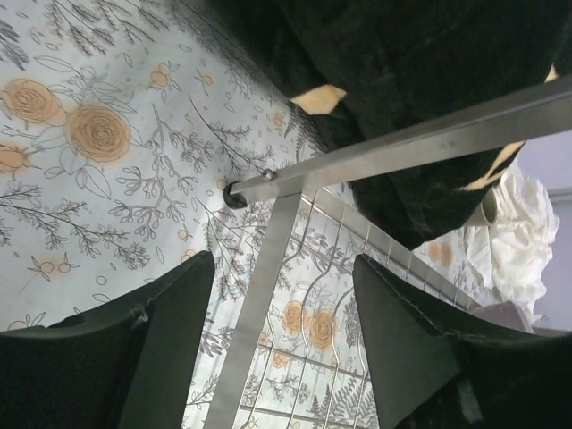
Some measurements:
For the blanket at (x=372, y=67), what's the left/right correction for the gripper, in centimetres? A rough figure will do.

7 cm right

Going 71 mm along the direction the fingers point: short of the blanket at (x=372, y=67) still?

yep

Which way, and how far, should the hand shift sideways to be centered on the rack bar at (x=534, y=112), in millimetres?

90 mm right

